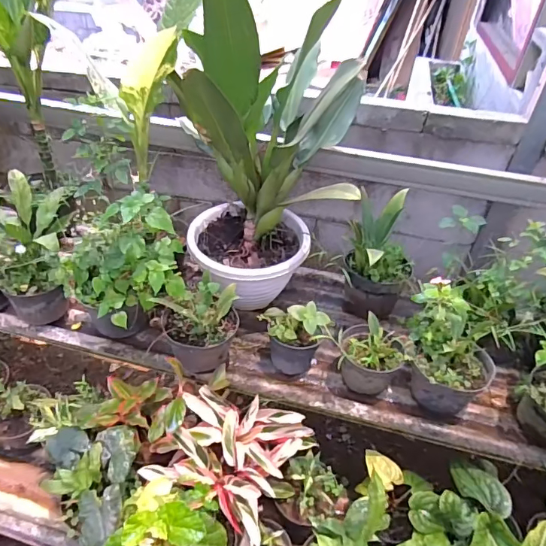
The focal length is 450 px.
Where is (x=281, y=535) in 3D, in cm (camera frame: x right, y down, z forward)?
(1.8, 59.5, 101.4)

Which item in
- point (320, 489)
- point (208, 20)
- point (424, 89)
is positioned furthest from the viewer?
point (424, 89)

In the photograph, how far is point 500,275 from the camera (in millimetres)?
1135

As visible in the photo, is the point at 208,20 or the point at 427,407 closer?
the point at 208,20

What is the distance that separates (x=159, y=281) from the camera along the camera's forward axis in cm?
96.0

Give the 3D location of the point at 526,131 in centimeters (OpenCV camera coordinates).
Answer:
(82.0, -45.7, 148.8)

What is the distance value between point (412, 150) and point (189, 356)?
109.1 centimetres

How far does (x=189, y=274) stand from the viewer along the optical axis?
55.59 inches

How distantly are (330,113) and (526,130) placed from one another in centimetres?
70.6

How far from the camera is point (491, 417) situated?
1.08m

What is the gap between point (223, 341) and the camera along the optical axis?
1.06 m

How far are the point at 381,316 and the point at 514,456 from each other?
0.46 m

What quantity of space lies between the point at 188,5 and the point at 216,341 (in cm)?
80.1

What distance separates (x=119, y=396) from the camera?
3.395ft

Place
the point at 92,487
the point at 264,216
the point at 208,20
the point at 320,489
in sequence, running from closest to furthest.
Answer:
the point at 208,20 → the point at 92,487 → the point at 320,489 → the point at 264,216

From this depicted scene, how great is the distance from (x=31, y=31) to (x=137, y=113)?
0.40 meters

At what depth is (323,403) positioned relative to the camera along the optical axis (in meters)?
1.06

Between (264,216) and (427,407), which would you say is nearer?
(427,407)

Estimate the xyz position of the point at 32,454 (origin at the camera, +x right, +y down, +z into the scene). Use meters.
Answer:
(-0.660, 0.498, 1.193)

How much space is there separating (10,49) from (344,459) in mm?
1742

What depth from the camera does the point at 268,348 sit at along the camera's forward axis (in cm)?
117.2

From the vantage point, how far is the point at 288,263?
1114mm

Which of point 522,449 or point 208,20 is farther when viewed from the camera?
point 522,449
